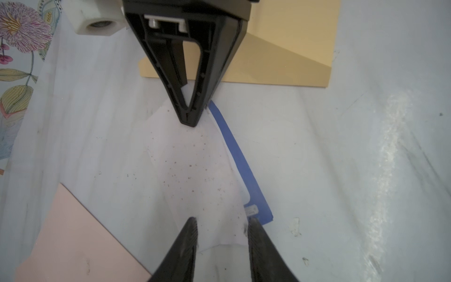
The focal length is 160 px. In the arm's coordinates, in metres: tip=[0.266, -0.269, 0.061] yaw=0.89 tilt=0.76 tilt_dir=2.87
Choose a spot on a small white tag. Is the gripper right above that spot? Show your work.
Small white tag: pixel (250, 209)
Spot straight below the gripper: (244, 209)
Gap right in the image ≈ 0.006 m
Gap up in the image ≈ 0.000 m
Image right, in the arm's axes = (cos(yaw), sin(yaw)) = (cos(0.89), sin(0.89)) = (0.629, 0.777)
Image up, in the arm's axes = (-sin(yaw), cos(yaw)) = (-0.777, 0.629)
Move = gap right · image right + gap up · image up = 0.006 · (0.629, 0.777) + 0.000 · (-0.777, 0.629) = (0.004, 0.005) m
New position = tip + move = (0.266, -0.269) + (0.004, 0.005) = (0.270, -0.264) m
Distance to move = √(0.004² + 0.005²) = 0.006 m
Lined up (within 0.02 m)? 0.006 < 0.02, so yes
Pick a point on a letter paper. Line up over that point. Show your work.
Letter paper: pixel (195, 166)
Spot straight below the gripper: (244, 209)
Gap right in the image ≈ -0.051 m
Gap up in the image ≈ 0.037 m
Image right, in the arm's axes = (cos(yaw), sin(yaw)) = (cos(0.89), sin(0.89)) = (0.629, 0.777)
Image up, in the arm's axes = (-sin(yaw), cos(yaw)) = (-0.777, 0.629)
Move = gap right · image right + gap up · image up = -0.051 · (0.629, 0.777) + 0.037 · (-0.777, 0.629) = (-0.061, -0.016) m
New position = tip + move = (0.266, -0.269) + (-0.061, -0.016) = (0.205, -0.285) m
Distance to move = √((-0.061)² + (-0.016)²) = 0.063 m
Lined up before moving (within 0.02 m)? 0.063 ≥ 0.02, so no
